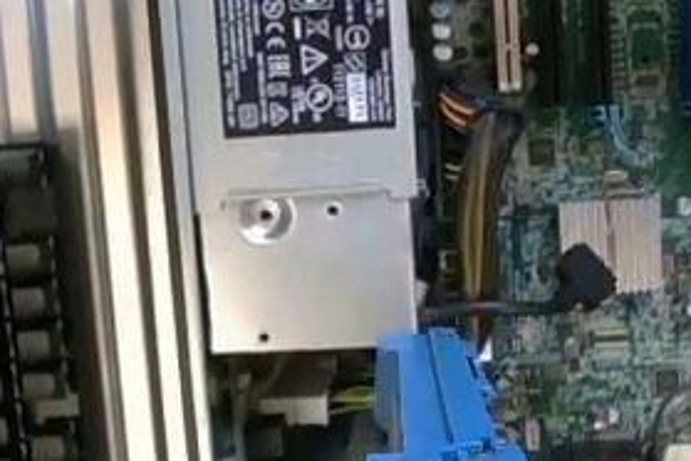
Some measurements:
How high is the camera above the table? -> 45.3 cm
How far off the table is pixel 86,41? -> 0.0 cm
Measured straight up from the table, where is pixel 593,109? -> 2.5 cm
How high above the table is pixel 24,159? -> 3.1 cm
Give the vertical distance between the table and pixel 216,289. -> 16.5 cm
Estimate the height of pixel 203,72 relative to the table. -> 16.6 cm
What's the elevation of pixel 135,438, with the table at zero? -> 0.0 cm
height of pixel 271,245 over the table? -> 16.5 cm
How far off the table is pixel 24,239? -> 2.5 cm
